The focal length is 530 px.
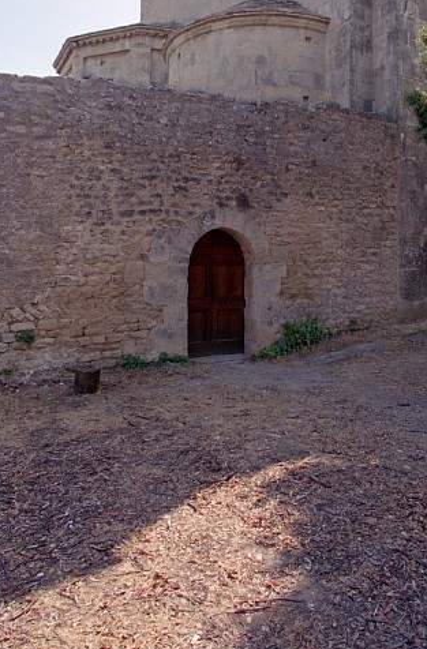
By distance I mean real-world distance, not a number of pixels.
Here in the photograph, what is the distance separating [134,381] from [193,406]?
4.86 ft

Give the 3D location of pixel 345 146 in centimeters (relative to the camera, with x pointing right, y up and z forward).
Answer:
(249, 336, 938)

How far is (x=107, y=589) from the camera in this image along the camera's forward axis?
3005 millimetres

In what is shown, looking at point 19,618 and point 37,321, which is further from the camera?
point 37,321

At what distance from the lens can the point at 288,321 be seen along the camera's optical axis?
363 inches

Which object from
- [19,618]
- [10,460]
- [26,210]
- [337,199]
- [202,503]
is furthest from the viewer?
[337,199]

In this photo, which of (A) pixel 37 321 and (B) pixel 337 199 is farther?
(B) pixel 337 199

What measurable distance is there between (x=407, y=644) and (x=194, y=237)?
6573 mm

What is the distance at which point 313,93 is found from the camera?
10.9m

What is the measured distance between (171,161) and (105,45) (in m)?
9.45

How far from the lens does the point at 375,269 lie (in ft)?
32.9

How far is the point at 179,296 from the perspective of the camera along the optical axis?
8.25 meters

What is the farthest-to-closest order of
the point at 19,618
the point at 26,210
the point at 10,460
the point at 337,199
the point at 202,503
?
the point at 337,199
the point at 26,210
the point at 10,460
the point at 202,503
the point at 19,618

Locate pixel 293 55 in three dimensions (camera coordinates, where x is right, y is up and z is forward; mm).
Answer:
(1722, 5816, 10574)

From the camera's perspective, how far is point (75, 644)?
8.59 ft

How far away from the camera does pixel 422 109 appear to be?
865 centimetres

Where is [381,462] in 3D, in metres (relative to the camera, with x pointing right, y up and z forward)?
(1.38, -1.11, 4.38)

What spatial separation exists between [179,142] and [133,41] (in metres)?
8.71

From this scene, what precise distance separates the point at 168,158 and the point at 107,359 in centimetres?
313

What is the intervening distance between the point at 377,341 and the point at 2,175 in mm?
6617

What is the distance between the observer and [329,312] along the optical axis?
9604 mm

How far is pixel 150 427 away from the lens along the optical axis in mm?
5619

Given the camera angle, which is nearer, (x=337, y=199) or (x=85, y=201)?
(x=85, y=201)
